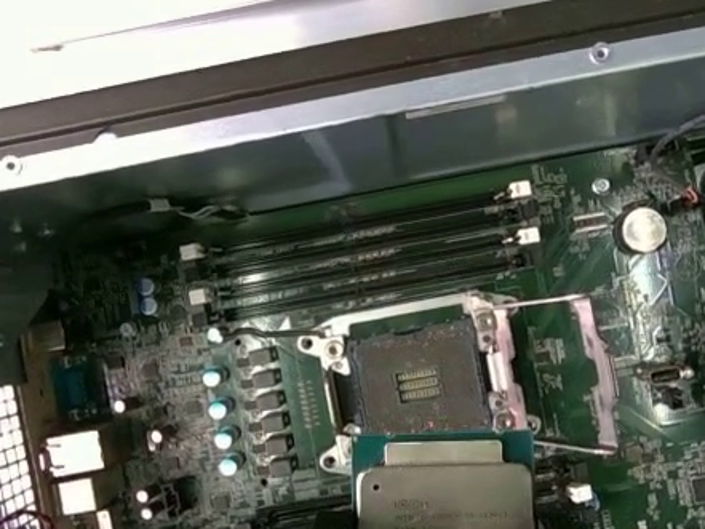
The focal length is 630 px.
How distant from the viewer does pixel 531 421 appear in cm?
28.2

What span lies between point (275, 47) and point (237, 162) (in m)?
0.13

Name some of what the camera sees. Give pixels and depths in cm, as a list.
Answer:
- cpu cover (595,374): 28.1 cm

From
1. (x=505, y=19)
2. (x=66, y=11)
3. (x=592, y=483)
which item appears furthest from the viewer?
(x=66, y=11)

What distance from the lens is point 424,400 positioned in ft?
0.94

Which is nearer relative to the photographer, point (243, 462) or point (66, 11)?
point (243, 462)

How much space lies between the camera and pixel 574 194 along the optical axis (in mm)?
285

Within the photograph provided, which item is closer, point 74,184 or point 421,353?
point 74,184

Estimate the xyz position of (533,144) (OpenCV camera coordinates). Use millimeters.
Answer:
(75, -49, 257)

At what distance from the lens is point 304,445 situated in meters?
0.29

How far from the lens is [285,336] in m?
0.30

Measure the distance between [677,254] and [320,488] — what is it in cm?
19.7

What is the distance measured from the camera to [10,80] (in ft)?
1.11

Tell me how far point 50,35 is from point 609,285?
0.30m

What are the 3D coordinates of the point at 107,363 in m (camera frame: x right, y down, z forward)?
(-0.114, 0.047, 0.305)

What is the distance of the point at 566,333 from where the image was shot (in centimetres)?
28.3

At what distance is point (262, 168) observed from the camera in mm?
233

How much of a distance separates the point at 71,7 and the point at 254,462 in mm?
247
